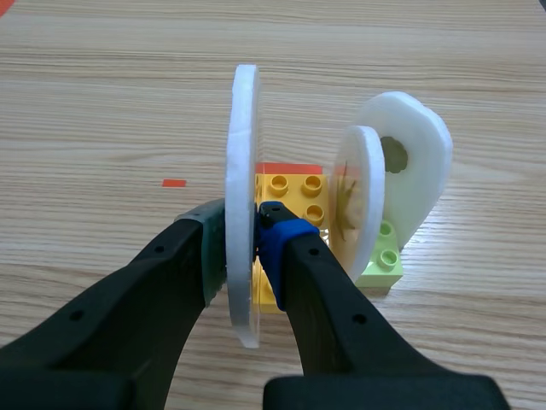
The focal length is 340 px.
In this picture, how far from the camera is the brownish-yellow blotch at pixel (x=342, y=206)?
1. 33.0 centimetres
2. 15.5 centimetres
2.
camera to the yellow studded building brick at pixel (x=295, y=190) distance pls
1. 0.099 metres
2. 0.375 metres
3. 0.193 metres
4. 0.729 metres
3.
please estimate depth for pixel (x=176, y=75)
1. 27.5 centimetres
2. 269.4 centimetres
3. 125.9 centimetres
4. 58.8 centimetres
1.
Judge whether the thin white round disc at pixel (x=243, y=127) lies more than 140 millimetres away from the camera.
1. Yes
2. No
2.
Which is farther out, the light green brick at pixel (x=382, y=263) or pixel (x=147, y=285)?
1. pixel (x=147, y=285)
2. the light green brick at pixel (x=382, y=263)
2.
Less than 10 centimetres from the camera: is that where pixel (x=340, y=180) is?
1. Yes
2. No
2.
